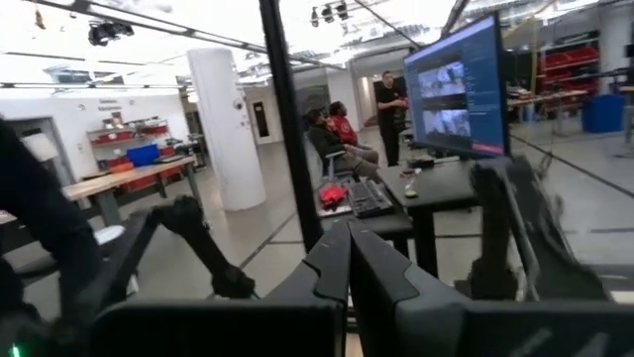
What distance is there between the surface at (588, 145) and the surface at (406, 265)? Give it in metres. About 6.810 m.
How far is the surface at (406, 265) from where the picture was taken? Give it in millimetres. Its depth is about 74 mm.
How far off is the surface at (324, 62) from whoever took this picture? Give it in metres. Depth: 5.209 m.
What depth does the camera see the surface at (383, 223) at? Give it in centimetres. It's about 123.3 cm away.
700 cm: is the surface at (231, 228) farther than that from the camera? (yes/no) No
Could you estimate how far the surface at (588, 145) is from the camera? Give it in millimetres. About 5222 mm from the camera.
